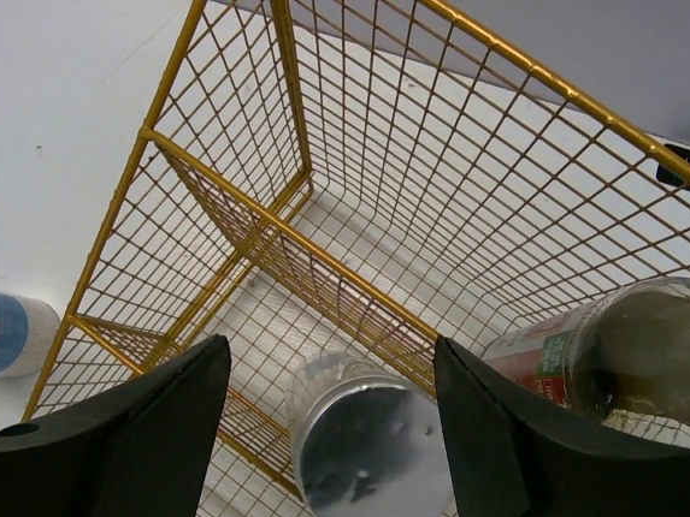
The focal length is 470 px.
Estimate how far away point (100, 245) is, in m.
0.181
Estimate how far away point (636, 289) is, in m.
0.153
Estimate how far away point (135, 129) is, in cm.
37.6
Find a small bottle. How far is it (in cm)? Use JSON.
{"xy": [9, 330], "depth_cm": 29.7}
